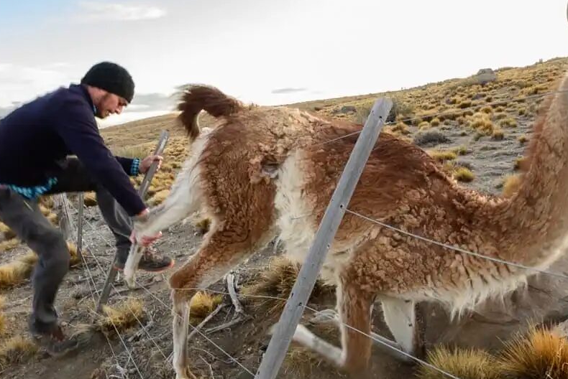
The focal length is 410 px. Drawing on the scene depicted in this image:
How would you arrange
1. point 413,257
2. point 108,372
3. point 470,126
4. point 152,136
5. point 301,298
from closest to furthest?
point 301,298, point 413,257, point 108,372, point 470,126, point 152,136

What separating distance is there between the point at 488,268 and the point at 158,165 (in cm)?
376

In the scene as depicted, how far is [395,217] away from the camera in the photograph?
9.02 feet

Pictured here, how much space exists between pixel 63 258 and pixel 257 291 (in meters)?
2.05

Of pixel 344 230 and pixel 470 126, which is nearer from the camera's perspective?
pixel 344 230

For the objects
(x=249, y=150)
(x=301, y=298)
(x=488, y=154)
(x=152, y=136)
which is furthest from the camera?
(x=152, y=136)

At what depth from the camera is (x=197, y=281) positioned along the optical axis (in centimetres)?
341

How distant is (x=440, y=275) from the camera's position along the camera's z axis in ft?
8.47

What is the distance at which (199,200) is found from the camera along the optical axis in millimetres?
3647

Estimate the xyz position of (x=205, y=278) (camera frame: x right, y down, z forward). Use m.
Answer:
(-0.64, 0.74, 3.42)

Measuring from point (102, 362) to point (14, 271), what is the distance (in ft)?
14.1

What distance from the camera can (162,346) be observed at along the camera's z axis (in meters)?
4.25

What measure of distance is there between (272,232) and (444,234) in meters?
1.49

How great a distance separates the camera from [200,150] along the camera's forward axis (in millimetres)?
3630

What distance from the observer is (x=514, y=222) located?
2481mm

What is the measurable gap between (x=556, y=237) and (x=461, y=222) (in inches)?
22.4

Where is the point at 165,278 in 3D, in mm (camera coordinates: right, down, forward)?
(-1709, 1327, 6107)

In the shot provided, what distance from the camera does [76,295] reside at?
6158 millimetres

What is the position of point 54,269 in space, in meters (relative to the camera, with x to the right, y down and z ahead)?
(-1.97, 0.70, 3.70)

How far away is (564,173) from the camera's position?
2349mm

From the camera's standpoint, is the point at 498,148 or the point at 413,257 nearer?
the point at 413,257

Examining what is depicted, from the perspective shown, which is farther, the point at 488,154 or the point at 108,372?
the point at 488,154

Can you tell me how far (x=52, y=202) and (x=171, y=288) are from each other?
1337 cm
